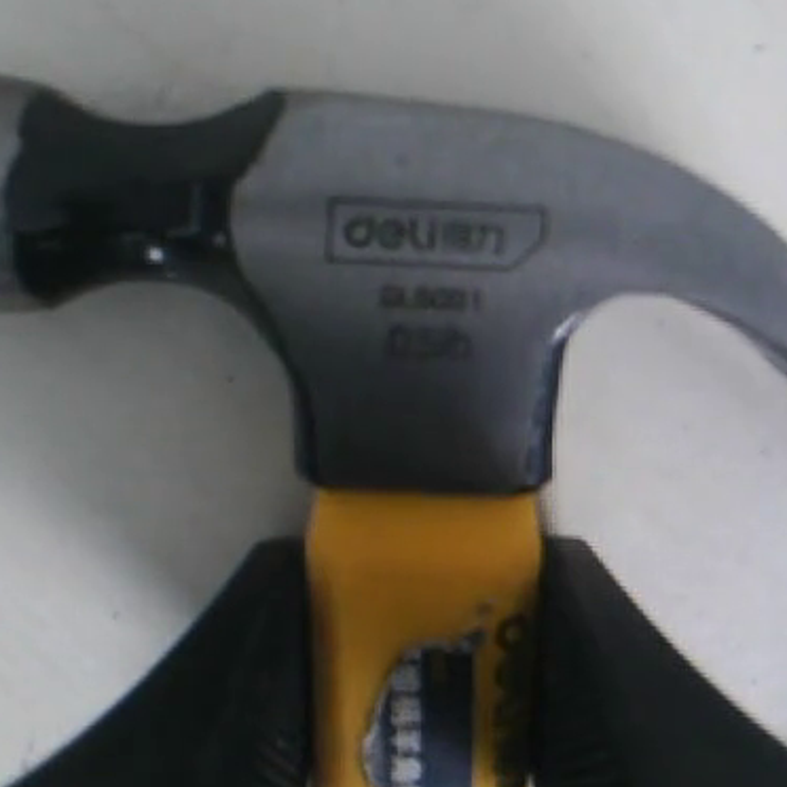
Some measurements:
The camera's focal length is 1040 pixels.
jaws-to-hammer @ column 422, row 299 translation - left by 1 millimetre, up by 40 millimetres, back by 7 millimetres
